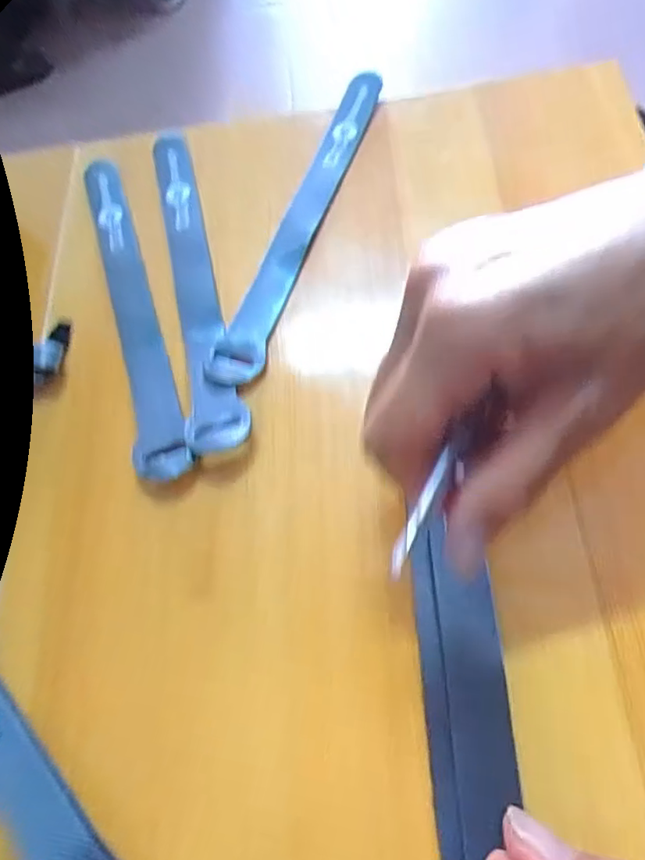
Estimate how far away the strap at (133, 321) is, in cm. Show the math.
Endpoints: (92, 161), (167, 480)
Physical size ≈ 15.4 cm
Apparent size = √((167 - 92)² + (480 - 161)²) = 328 px
Focal length ≈ 580 px
Distance = focal length × physical size / apparent size = 580 × 15.4 / 328 = 27.2 cm
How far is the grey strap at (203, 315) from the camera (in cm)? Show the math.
Endpoints: (181, 136), (224, 453)
Physical size ≈ 15.1 cm
Apparent size = √((224 - 181)² + (453 - 136)²) = 320 px
Distance = focal length × physical size / apparent size = 580 × 15.1 / 320 = 27.4 cm
